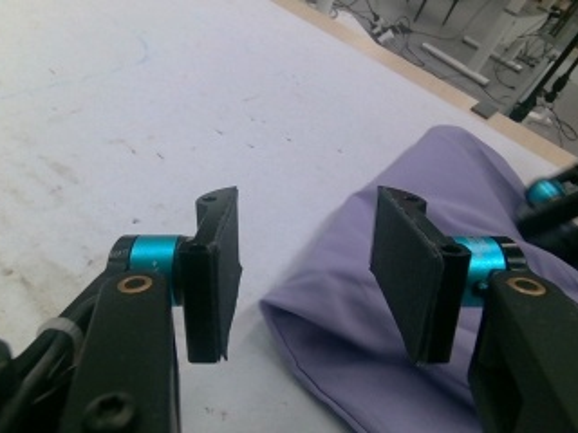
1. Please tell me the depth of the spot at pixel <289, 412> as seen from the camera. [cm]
12.9 centimeters
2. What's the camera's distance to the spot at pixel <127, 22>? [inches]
11.1 inches
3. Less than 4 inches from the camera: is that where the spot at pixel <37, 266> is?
no
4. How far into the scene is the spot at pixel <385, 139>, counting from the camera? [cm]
27.8 centimeters
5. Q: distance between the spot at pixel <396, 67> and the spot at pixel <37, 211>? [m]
0.379 meters
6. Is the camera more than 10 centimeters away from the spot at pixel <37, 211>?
yes
